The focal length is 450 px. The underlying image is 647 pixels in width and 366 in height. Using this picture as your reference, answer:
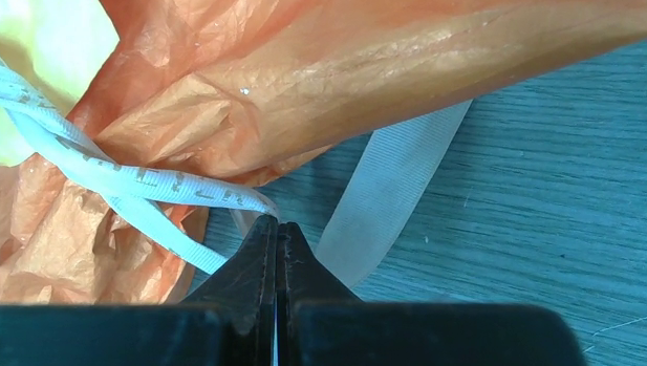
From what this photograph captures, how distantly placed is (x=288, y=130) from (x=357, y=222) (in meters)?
0.070

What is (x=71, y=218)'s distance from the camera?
14.5 centimetres

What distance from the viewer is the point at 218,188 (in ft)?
0.434

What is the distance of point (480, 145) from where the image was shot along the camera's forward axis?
0.151 meters

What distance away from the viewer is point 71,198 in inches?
5.65

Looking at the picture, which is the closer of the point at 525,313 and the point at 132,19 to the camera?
the point at 525,313

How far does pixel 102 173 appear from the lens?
0.409 ft

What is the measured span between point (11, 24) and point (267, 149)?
88 millimetres

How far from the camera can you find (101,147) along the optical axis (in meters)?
0.130

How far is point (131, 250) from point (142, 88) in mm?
61

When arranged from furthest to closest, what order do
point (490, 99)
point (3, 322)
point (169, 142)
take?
point (490, 99)
point (169, 142)
point (3, 322)

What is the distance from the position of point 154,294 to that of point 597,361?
156mm

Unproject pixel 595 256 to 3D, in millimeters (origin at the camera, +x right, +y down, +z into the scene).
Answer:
(83, 23, 146)

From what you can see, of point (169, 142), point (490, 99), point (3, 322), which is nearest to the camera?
point (3, 322)

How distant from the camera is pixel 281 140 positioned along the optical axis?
0.115 meters

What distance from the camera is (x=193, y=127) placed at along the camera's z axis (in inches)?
4.77

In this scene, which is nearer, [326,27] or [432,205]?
[326,27]

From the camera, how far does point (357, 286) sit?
0.182 meters

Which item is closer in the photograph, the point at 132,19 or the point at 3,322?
the point at 3,322

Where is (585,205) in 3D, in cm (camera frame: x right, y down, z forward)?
(7.9, 0.7, 14.3)

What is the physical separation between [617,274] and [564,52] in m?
0.084

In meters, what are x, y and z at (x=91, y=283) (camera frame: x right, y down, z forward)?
(-0.082, 0.035, 0.153)

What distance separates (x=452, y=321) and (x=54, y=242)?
0.501ft
